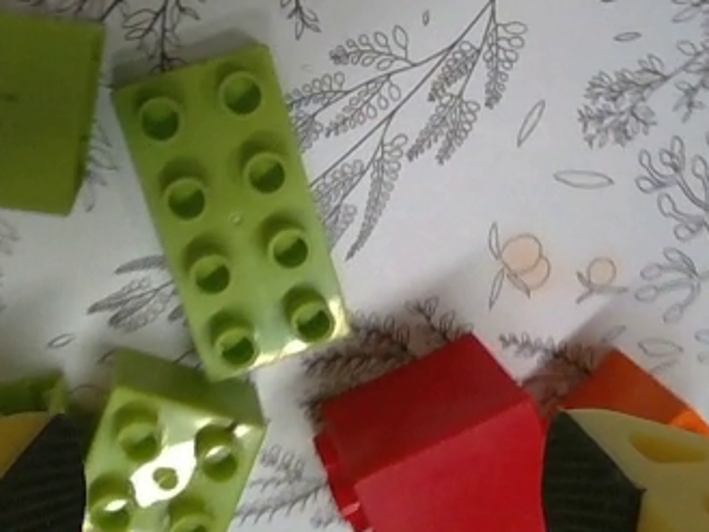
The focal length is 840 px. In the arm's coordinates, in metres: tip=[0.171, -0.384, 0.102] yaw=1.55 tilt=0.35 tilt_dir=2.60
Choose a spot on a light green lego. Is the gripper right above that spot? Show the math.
Light green lego: pixel (210, 128)
Spot straight below the gripper: (241, 265)
Error right in the picture ≈ -0.006 m
Error up in the picture ≈ 0.028 m
Picture right, in the arm's axes = (cos(yaw), sin(yaw)) = (cos(1.55), sin(1.55)) = (0.021, 1.000)
Picture up, in the arm's axes = (-sin(yaw), cos(yaw)) = (-1.000, 0.021)
Move = error right · picture right + error up · picture up = -0.006 · (0.021, 1.000) + 0.028 · (-1.000, 0.021) = (-0.028, -0.005) m
Goal = tip + move = (0.171, -0.384) + (-0.028, -0.005) = (0.143, -0.389) m
Distance to move = √((-0.028)² + (-0.005)²) = 0.028 m
Lined up (within 0.02 m)? 0.028 ≥ 0.02, so no
